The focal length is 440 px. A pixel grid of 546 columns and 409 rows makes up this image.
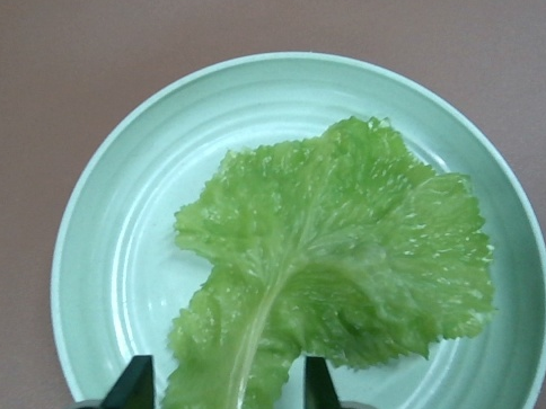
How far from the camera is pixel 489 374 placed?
6.92 inches

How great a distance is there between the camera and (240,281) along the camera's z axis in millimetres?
176

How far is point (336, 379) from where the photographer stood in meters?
0.176

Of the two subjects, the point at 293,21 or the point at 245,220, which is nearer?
the point at 245,220

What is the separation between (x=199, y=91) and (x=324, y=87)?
0.060 metres

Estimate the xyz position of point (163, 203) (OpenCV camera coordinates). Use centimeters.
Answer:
(-5.0, 0.0, 19.7)

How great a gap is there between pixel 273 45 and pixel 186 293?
0.466 feet

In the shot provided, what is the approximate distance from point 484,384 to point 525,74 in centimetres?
16.6

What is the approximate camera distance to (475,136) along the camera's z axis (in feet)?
0.665

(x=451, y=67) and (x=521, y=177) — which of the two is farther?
(x=451, y=67)

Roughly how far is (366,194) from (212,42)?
0.122m

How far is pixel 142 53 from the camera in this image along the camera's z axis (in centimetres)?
23.6

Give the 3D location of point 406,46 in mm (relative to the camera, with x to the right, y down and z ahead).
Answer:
(73, -86, 247)

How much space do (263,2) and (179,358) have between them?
0.196 m

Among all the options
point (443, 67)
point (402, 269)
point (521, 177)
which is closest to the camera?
point (402, 269)

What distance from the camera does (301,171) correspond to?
0.199 metres

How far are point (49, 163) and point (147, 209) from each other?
0.060 metres

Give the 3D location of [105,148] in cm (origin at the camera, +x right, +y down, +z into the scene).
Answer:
(-7.1, -2.4, 18.4)

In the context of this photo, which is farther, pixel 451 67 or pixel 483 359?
pixel 451 67

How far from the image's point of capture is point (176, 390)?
0.161 m

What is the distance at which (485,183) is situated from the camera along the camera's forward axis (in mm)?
202

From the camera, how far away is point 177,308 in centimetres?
18.4

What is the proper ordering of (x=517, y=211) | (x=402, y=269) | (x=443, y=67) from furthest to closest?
(x=443, y=67), (x=517, y=211), (x=402, y=269)
